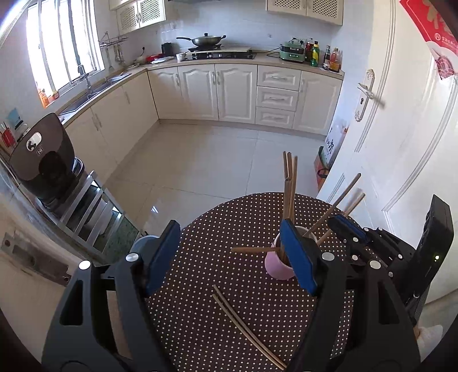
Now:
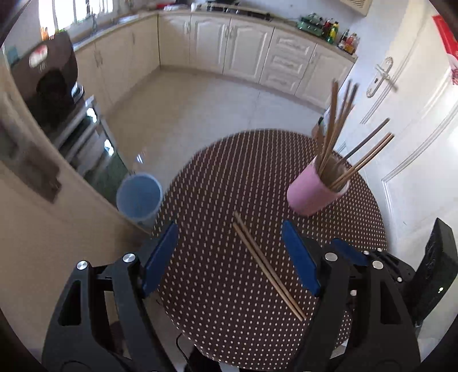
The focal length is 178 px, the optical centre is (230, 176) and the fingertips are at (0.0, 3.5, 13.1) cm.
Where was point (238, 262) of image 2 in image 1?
[224, 326]
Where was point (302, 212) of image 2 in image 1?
[280, 279]
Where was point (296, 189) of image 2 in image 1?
[269, 263]
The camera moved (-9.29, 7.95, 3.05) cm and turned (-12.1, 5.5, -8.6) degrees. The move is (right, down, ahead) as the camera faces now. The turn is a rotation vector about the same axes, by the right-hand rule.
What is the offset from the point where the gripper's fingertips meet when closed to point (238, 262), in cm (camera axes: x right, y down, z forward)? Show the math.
Same point in image 1: (224, 326)
Lens distortion: too large to triangulate
Estimated depth ≈ 27.5 cm
Right of the camera ≈ 1.3 cm
Down from the camera ≈ 14.6 cm
From the fingertips = (right, down, depth) − fingertips = (1.3, 14.6, 27.5) − (0.0, 3.5, 13.1) = (1.3, 11.1, 14.4) cm
Would closing now pinch that exact spot? no
